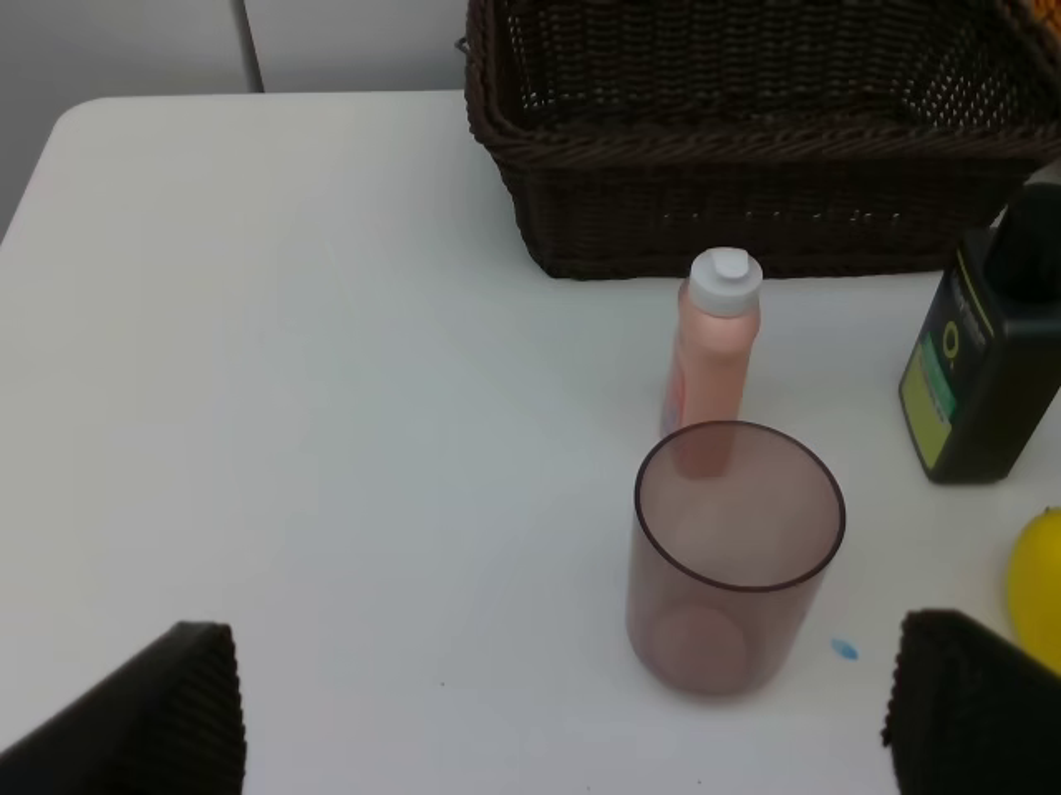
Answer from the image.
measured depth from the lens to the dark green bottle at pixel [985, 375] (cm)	40
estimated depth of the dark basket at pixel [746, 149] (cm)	47
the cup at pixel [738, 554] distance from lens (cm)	38
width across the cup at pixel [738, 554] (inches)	3
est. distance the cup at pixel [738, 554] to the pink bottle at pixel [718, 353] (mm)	79
